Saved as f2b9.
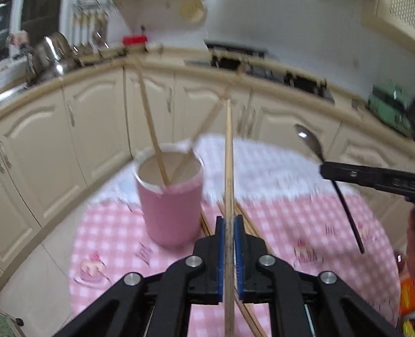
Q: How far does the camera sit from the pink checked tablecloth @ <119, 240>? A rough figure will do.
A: 25 centimetres.
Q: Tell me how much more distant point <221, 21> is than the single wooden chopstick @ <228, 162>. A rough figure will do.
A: 98 centimetres.
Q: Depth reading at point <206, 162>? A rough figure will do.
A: 41 centimetres.
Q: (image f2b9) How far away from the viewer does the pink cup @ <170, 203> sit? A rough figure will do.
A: 20 centimetres.
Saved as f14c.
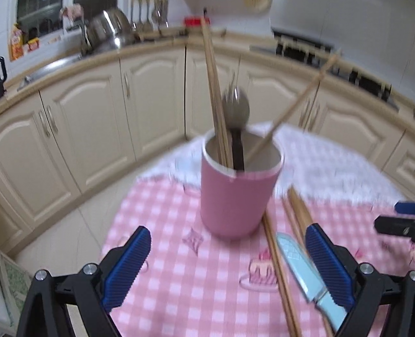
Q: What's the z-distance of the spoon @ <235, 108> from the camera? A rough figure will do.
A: 20 centimetres.
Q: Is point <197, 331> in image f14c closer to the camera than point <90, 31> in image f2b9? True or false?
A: True.
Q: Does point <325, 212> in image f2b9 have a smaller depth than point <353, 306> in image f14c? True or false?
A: False.
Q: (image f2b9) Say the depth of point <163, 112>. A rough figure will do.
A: 108 centimetres.
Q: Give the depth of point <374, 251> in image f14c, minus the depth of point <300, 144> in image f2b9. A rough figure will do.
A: -61 centimetres.
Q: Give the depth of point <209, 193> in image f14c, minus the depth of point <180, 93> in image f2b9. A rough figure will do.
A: -77 centimetres.
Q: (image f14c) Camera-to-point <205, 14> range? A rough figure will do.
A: 141 centimetres.
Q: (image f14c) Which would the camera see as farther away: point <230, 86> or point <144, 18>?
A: Point <144, 18>.
